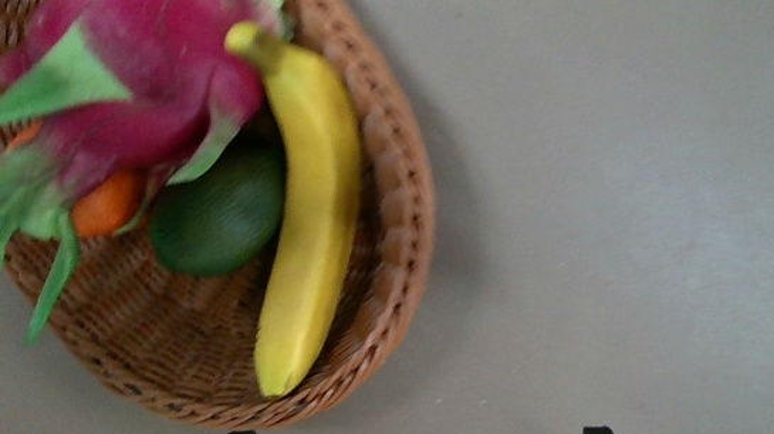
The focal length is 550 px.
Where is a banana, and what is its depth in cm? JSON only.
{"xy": [307, 95], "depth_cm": 27.2}
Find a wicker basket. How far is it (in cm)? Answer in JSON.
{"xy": [165, 338], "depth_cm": 33.6}
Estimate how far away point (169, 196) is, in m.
0.28
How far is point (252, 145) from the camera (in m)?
0.30
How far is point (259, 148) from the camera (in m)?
0.30
